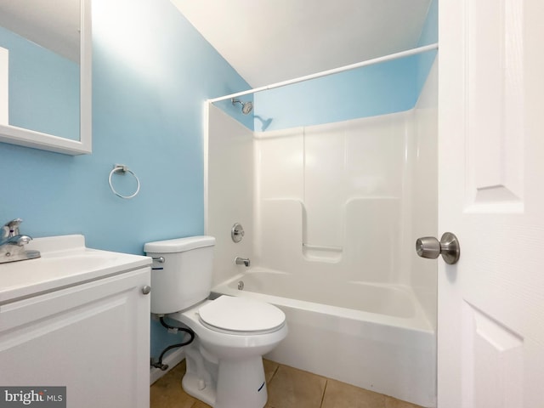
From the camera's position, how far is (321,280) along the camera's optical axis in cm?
189

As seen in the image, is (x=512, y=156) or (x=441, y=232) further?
(x=441, y=232)

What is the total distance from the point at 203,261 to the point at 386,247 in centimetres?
140

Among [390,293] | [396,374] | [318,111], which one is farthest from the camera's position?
[318,111]

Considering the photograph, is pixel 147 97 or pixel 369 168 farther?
pixel 369 168

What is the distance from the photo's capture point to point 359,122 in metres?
1.83

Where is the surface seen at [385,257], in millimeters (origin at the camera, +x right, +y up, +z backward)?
(909, -433, -1728)

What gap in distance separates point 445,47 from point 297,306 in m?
1.23

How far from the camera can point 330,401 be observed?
1.05m

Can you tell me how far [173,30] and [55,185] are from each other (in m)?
1.15

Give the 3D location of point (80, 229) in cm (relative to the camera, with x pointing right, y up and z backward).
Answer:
(-79, -11, -89)

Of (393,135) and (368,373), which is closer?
(368,373)

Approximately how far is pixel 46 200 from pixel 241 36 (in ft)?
5.08

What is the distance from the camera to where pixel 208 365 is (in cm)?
113

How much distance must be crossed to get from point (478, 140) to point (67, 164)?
1249 millimetres

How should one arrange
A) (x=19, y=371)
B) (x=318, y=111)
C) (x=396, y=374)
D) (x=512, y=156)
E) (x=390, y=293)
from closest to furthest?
(x=512, y=156) < (x=19, y=371) < (x=396, y=374) < (x=390, y=293) < (x=318, y=111)

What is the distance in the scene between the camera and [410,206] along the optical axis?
1.69 metres

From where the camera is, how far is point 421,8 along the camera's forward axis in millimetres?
1312

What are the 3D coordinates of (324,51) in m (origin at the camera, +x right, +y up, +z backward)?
(0.41, 1.19, -1.68)

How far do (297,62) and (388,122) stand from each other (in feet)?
2.95

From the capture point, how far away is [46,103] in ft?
2.55

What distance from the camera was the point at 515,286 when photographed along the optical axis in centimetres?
27

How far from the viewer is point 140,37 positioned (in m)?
1.14
